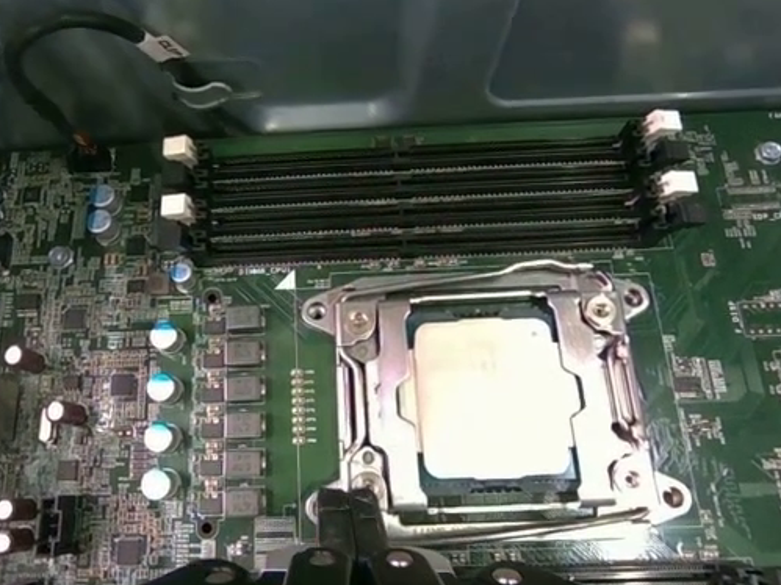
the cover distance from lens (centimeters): 17.3
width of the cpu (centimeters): 4.5
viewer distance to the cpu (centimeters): 16.9
